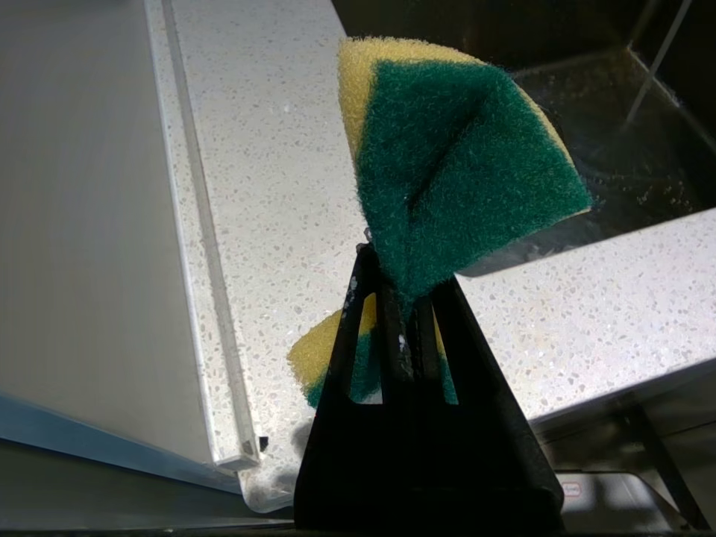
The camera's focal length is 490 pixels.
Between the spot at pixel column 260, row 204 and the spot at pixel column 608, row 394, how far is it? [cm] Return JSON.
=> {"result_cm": 27.6}
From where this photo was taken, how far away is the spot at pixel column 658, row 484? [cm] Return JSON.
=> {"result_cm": 96.0}
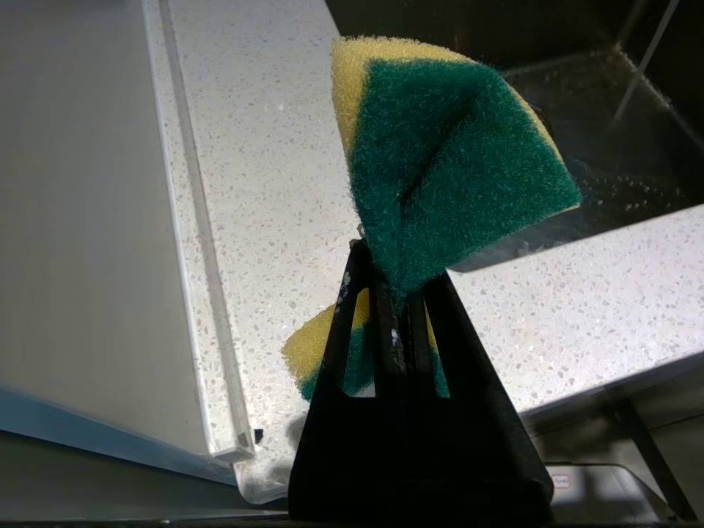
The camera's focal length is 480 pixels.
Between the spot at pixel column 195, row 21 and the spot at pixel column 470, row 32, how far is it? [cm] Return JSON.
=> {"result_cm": 38.6}
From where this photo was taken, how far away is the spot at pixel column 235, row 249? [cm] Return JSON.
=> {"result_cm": 35.6}
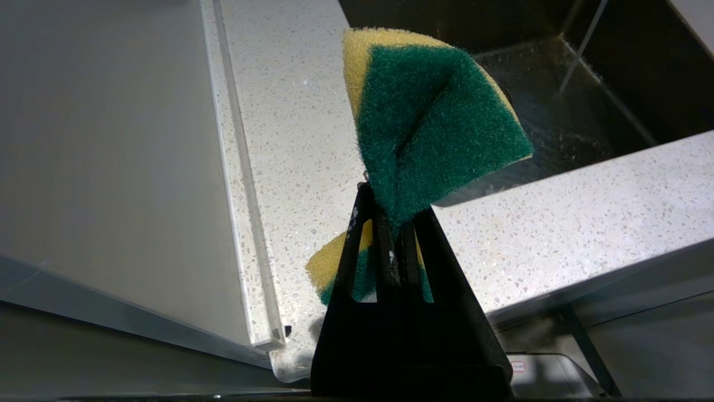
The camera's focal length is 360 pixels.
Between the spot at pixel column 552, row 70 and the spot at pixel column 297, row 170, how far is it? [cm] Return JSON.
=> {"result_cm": 62.9}
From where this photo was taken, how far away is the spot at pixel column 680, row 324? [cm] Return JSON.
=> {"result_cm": 70.0}
